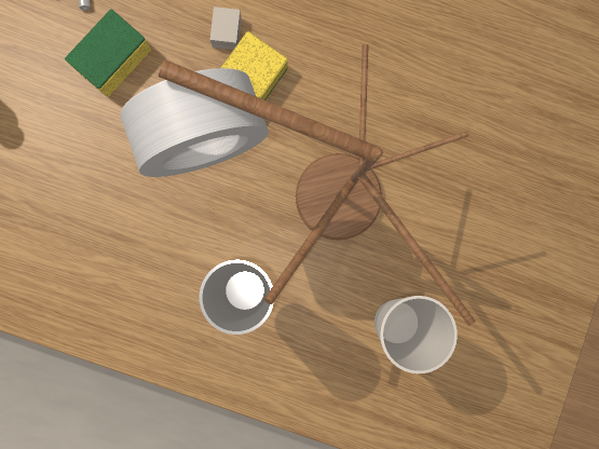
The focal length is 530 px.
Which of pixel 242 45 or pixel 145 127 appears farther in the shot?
pixel 242 45

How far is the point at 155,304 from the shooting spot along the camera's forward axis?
2.342ft

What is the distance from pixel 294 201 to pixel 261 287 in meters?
0.157

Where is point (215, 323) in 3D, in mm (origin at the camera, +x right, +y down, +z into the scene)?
(-81, 95, 509)

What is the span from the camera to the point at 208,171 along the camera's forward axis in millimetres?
728

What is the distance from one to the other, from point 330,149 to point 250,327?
31.6 centimetres

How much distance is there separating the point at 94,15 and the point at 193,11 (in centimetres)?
13.5

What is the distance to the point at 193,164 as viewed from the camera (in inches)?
19.16

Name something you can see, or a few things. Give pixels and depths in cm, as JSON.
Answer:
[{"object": "sponge", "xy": [108, 53], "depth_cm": 69.4}, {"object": "cup", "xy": [235, 297], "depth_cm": 61.7}, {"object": "block", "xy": [226, 28], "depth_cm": 71.5}]

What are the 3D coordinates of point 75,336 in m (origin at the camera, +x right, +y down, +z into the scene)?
(-0.298, 0.149, 0.708)

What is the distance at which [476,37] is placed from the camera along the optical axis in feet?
2.470

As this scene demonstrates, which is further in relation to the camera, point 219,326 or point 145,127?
point 219,326

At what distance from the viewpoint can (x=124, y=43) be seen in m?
0.695

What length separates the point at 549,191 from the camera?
2.432 ft

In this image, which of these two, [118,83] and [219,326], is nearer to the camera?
[219,326]

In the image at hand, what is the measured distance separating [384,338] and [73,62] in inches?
20.95

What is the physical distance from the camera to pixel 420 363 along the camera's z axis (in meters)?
0.588

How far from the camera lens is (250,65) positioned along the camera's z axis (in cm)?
70.4
